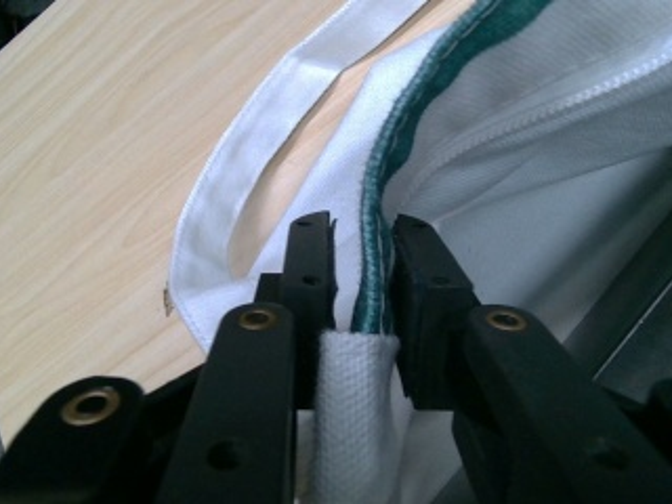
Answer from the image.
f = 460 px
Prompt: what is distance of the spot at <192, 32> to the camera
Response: Somewhere near 245 millimetres.

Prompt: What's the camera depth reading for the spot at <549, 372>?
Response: I'd say 63 millimetres.

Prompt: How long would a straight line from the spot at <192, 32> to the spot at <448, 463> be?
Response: They're about 242 millimetres apart.

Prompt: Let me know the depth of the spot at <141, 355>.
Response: Maybe 207 millimetres.

